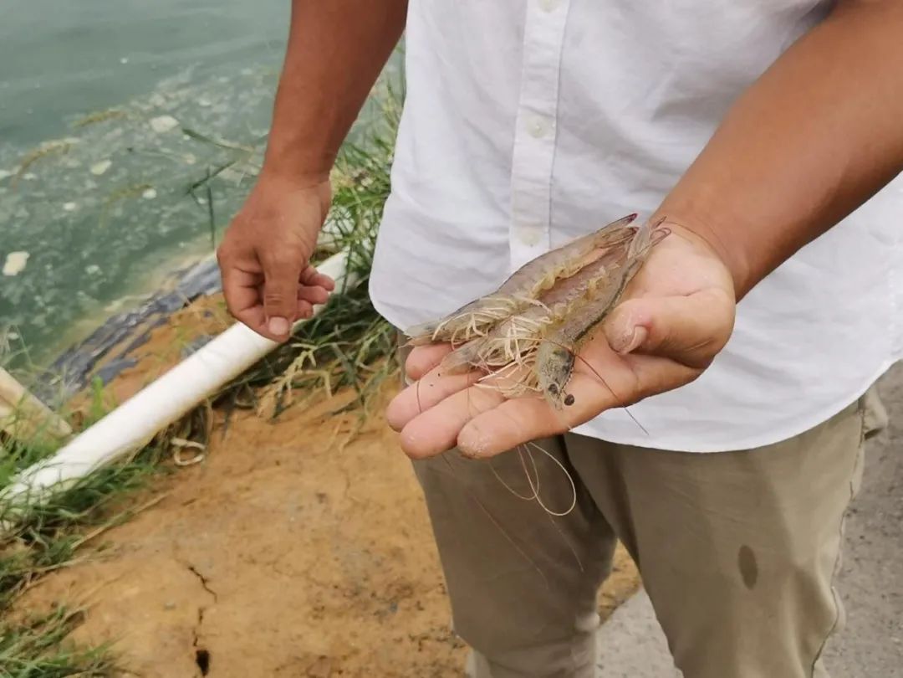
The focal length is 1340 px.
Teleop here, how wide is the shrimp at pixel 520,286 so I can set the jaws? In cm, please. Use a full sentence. The breadth of the shrimp at pixel 520,286 is about 1.7cm.
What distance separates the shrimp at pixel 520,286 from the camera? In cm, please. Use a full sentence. The depth of the shrimp at pixel 520,286 is 64.2cm.
